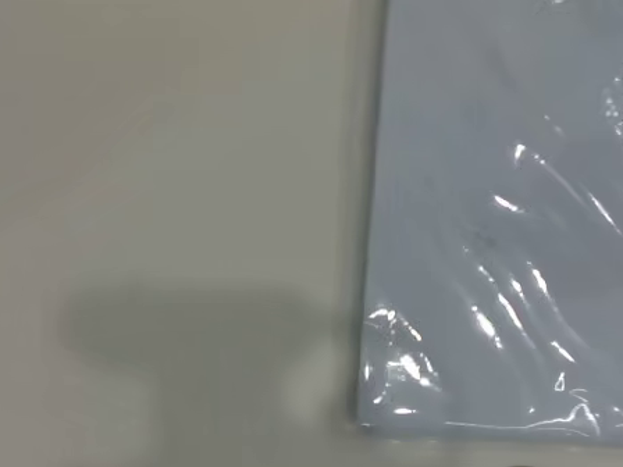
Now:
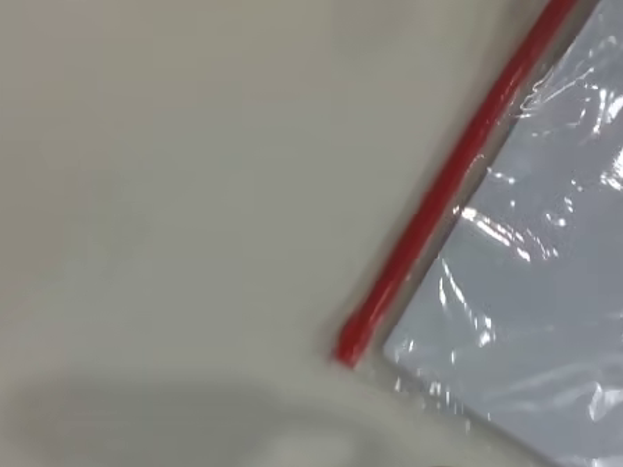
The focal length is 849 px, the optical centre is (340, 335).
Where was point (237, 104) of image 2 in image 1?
[359, 15]
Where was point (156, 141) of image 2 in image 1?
[279, 40]
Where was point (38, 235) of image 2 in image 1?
[160, 114]
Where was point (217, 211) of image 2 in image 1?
[326, 116]
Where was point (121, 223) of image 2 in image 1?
[237, 113]
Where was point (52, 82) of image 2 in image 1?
out of view
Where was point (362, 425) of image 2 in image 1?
[429, 337]
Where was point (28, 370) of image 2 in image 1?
[136, 237]
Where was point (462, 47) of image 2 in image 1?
out of view
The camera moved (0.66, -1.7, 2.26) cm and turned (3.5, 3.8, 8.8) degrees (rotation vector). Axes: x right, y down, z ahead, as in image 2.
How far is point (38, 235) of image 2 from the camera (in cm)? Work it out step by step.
Same point in image 1: (160, 114)
Lens distortion: small
Without the rotation = (160, 114) rotated by (-3.5, -3.8, -8.8) degrees = (75, 199)
Shift in x = 75 - 38 = 37 px
Pixels from centre = 75 - 340 = -265 px
Depth = (focal length * move right - pixels from centre * move ahead) / shift = (849 * 0.66 - (-265) * 2.26) / 37 = (560.34 - (-598.9)) / 37 = 1159.24 / 37 = 31.3 cm
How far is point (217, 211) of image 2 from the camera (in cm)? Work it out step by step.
Same point in image 1: (326, 116)
Lens distortion: small
Without the rotation = (326, 116) rotated by (-3.5, -3.8, -8.8) degrees = (241, 178)
Shift in y = 178 - 211 = -33 px
Pixels from centre = 178 - 335 = -157 px
Depth = (focal length * move down - pixels from centre * move ahead) / shift = (849 * (-1.7) - (-157) * 2.26) / (-33) = (-1443.3 - (-354.82)) / (-33) = -1088.48 / (-33) = 33.0 cm
